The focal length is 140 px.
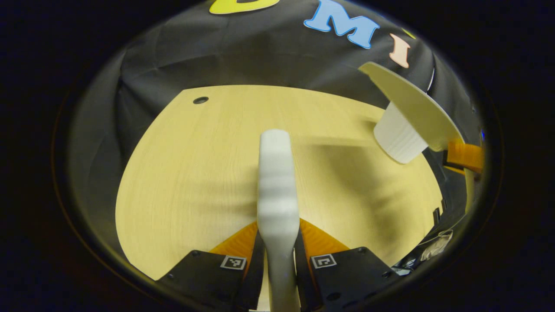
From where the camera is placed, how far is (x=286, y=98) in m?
0.40

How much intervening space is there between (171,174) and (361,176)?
0.36m

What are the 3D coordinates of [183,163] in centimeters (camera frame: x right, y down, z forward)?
(-16.7, 0.9, 20.6)

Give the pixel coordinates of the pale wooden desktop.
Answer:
(186, 173)

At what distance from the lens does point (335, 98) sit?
0.48 metres

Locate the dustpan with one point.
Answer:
(412, 108)

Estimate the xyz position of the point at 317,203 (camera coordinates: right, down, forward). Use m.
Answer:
(0.061, 0.076, 0.194)

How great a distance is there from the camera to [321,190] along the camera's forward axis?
0.21m

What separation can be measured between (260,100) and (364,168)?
0.34 meters

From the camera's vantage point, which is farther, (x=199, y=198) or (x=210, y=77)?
(x=210, y=77)

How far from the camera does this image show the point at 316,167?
0.786 ft

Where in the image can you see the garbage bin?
(396,143)

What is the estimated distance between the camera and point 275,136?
0.491 ft

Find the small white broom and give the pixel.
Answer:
[276,181]

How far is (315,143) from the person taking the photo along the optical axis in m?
0.28

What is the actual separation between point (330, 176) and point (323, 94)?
0.42 m

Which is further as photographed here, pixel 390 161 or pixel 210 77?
pixel 210 77

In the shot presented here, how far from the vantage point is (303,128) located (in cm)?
30.5

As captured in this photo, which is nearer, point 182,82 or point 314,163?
point 314,163

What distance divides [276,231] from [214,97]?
1.427 feet

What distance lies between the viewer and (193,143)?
236 mm
